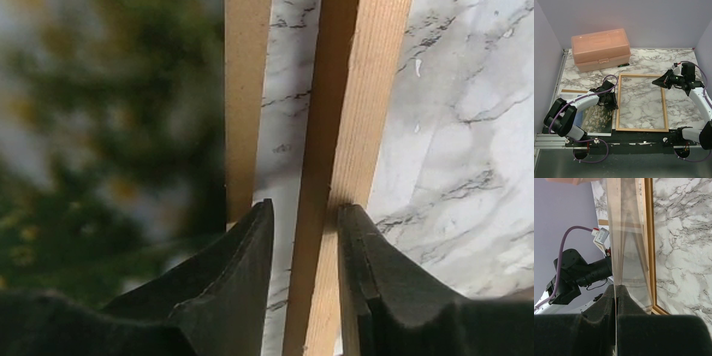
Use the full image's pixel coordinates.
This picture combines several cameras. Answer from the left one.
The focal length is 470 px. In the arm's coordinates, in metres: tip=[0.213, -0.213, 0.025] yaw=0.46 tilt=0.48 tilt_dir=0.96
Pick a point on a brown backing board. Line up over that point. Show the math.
Brown backing board: pixel (250, 30)
Where the gripper would land: (297, 198)
Offset right in the picture ≈ -0.010 m
Offset up in the picture ≈ 0.059 m
Picture right, in the arm's axes = (cos(yaw), sin(yaw)) = (cos(0.46), sin(0.46)) = (0.896, 0.444)
Picture up, in the arm's axes = (-sin(yaw), cos(yaw)) = (-0.444, 0.896)
Move = offset right × picture right + offset up × picture up = -0.010 × (0.896, 0.444) + 0.059 × (-0.444, 0.896) = (-0.035, 0.048) m
Goal = tip + move = (0.213, -0.213) + (-0.035, 0.048) = (0.178, -0.165) m
Distance to move = √((-0.035)² + 0.048²) = 0.059 m
Lined up already (within 0.02 m)? 0.059 ≥ 0.02, so no
